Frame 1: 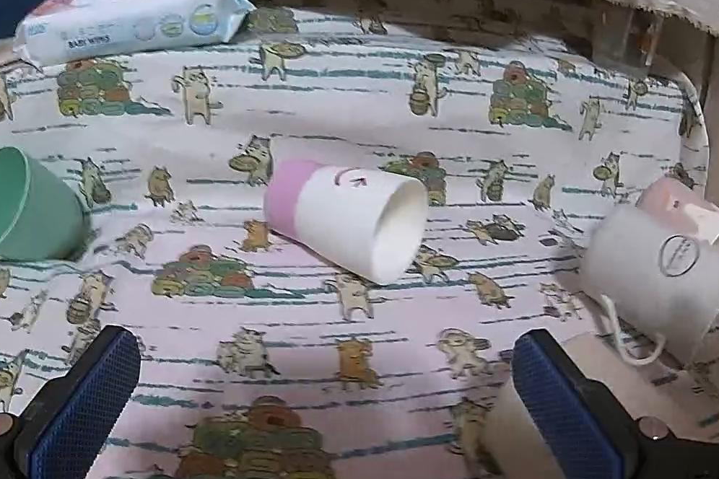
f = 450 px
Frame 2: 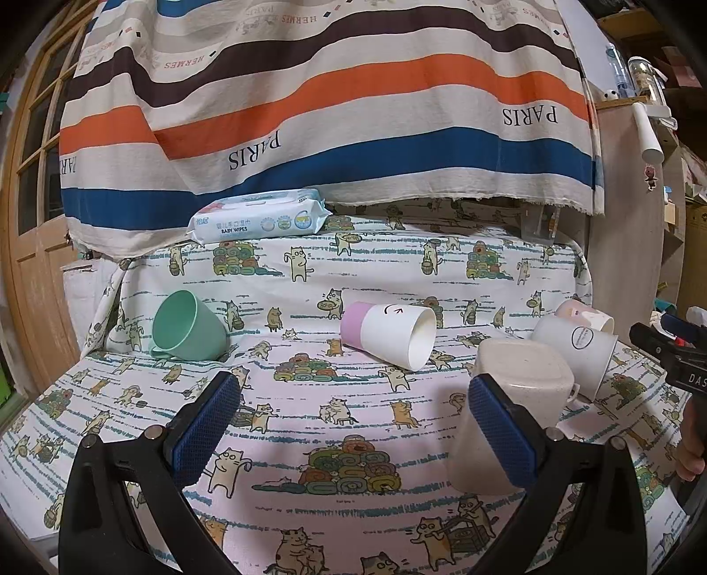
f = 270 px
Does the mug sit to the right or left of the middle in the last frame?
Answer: Left.
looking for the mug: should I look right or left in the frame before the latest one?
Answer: Right.
